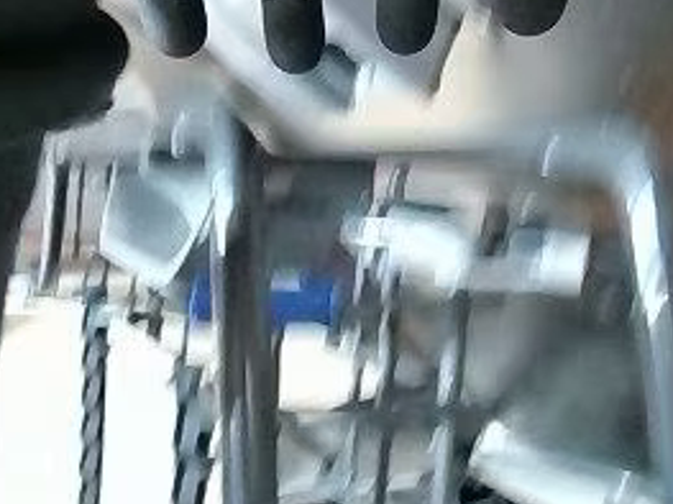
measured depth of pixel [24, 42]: 7.1 cm.
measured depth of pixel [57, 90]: 7.3 cm.
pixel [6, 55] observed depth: 7.0 cm.
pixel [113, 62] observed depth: 8.7 cm.
